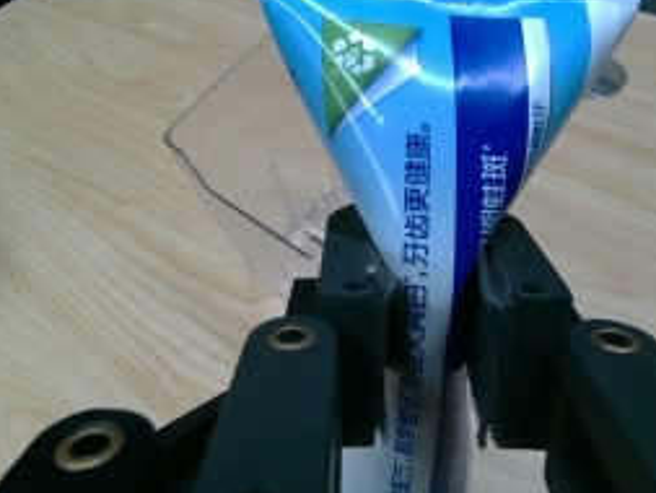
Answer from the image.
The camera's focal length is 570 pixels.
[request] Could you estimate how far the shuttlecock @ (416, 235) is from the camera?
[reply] No shuttlecock in this image.
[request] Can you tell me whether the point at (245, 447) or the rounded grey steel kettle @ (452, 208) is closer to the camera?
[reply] No rounded grey steel kettle visible.
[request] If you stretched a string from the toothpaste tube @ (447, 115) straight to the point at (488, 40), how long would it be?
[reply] 12 millimetres.
